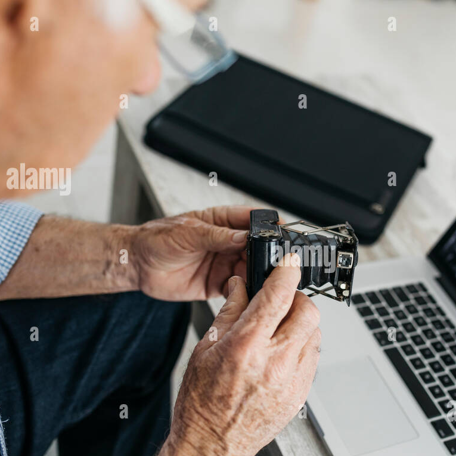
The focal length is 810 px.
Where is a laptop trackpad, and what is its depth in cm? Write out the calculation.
Position in the image: (362, 406)
Edges: (329, 366), (393, 444)
Span in pixels = √((393 − 329)² + (444 − 366)²) = 101 px
Physical span ≈ 9.2 cm
Depth = focal length × physical span / span in pixels = 810 × 9.2 / 101 = 73.8 cm
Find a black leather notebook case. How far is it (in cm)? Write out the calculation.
Position in the image: (293, 146)
Edges: (163, 109), (409, 182)
Span in pixels = √((409 − 163)² + (182 − 109)²) = 257 px
Physical span ≈ 29.4 cm
Depth = focal length × physical span / span in pixels = 810 × 29.4 / 257 = 92.7 cm
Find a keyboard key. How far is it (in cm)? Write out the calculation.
Position in the image: (412, 383)
Edges: (388, 348), (435, 416)
Span in pixels = √((435 − 388)² + (416 − 348)²) = 83 px
Physical span ≈ 7.8 cm
Depth = focal length × physical span / span in pixels = 810 × 7.8 / 83 = 76.1 cm
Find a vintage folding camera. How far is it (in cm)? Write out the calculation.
Position in the image: (310, 249)
Edges: (247, 239), (354, 267)
Span in pixels = √((354 − 247)² + (267 − 239)²) = 111 px
Physical span ≈ 9.3 cm
Depth = focal length × physical span / span in pixels = 810 × 9.3 / 111 = 67.9 cm
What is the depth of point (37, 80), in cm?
48.5
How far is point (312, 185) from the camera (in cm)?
89.9
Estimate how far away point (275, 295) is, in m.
0.641
